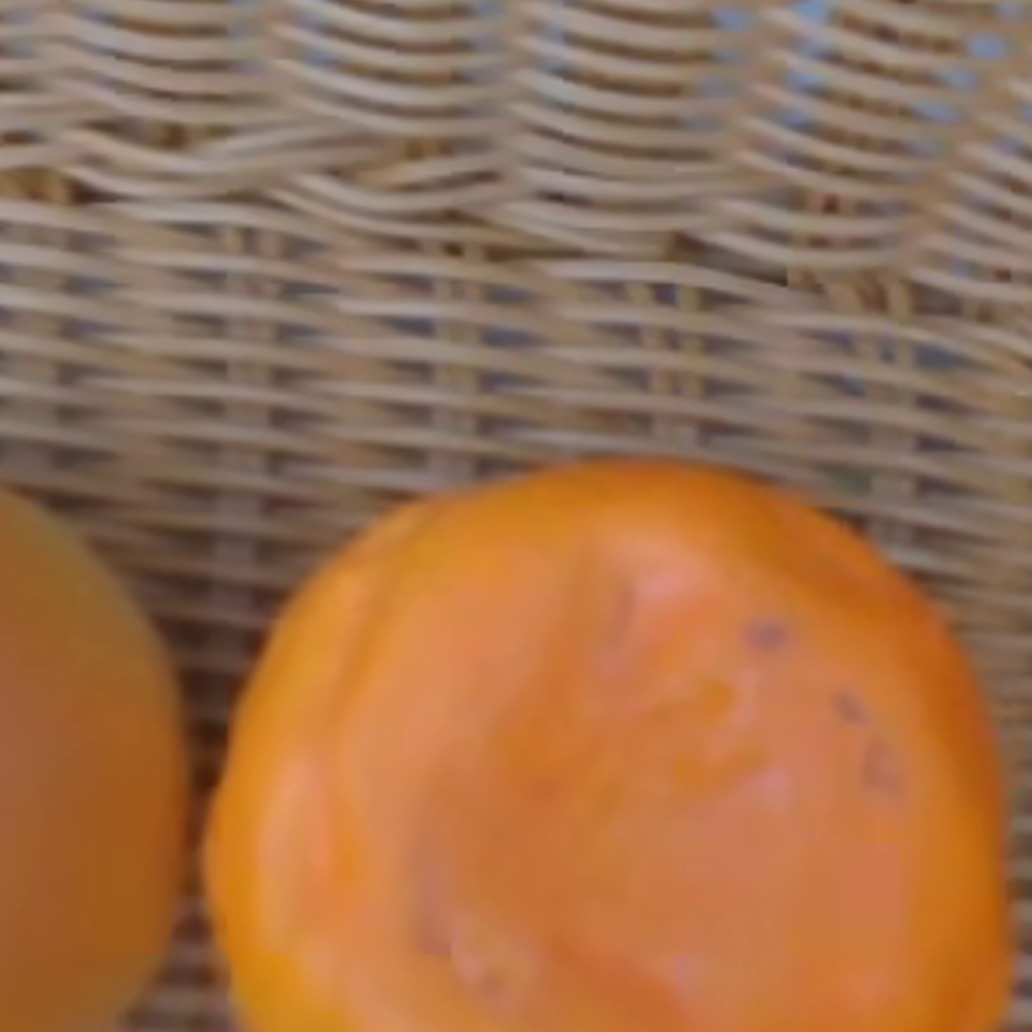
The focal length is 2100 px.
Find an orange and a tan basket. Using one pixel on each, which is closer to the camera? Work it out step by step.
Orange: pixel (610, 837), depth ~ 18.9 cm
Tan basket: pixel (386, 33), depth ~ 22.9 cm
Depths: 18.9 < 22.9
Answer: orange
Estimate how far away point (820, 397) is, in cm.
25.7
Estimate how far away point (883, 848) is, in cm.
18.9
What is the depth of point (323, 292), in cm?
25.9
